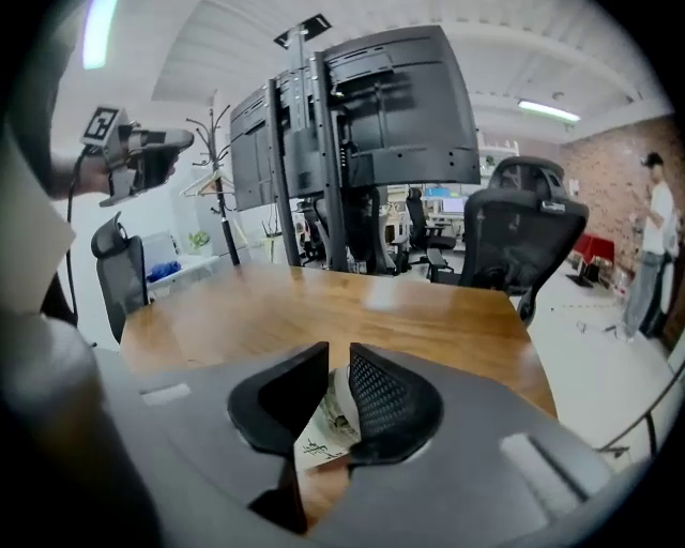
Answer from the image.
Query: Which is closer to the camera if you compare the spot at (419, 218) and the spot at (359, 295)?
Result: spot at (359, 295)
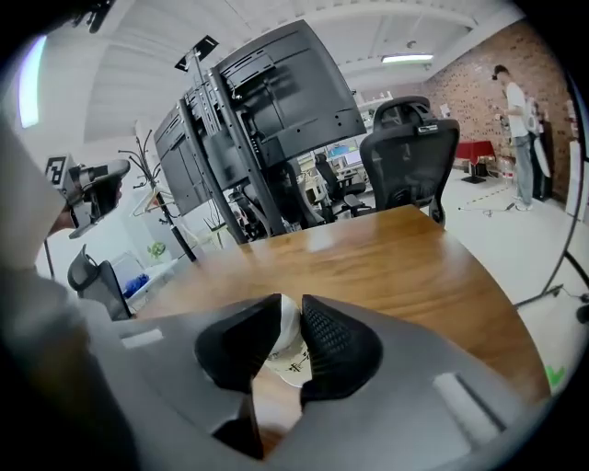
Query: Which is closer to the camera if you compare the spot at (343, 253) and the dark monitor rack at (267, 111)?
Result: spot at (343, 253)
